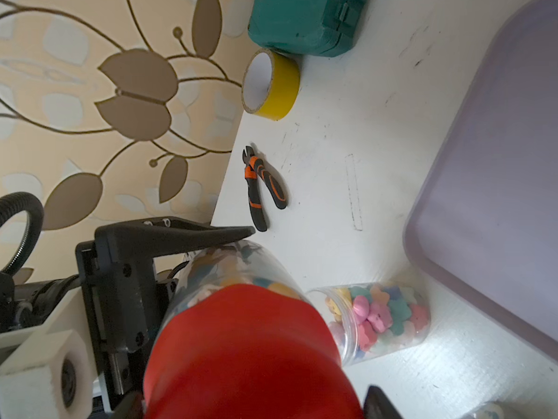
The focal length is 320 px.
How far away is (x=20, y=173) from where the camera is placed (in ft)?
1.685

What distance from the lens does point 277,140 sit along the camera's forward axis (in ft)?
1.692

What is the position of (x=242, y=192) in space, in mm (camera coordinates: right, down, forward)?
(-71, -28, 588)

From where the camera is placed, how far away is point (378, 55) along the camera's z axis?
15.01 inches

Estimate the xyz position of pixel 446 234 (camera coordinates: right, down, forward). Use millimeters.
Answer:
(151, 23, 308)

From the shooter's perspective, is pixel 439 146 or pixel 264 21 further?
pixel 264 21

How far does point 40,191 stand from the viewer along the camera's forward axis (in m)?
0.542

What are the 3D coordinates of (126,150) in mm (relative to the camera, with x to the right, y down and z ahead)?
(-300, -108, 594)

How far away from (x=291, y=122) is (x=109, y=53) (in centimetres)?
32.5

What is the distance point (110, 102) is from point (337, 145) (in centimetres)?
40.7

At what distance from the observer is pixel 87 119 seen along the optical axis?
0.536 m

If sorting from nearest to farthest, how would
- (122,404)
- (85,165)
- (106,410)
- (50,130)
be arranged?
(122,404)
(106,410)
(50,130)
(85,165)

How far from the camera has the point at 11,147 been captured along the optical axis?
1.611ft

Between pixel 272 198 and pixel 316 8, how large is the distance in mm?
230

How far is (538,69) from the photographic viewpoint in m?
0.268

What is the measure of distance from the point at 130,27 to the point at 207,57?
0.140 metres

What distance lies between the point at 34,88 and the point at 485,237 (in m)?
0.630

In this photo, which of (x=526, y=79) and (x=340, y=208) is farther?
(x=340, y=208)

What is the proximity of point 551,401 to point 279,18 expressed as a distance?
1.508ft

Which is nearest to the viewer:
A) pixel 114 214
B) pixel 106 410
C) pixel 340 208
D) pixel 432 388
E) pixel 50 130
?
pixel 106 410

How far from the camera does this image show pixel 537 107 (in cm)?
26.6

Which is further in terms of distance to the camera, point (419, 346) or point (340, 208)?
point (340, 208)

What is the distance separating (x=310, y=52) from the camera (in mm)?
426
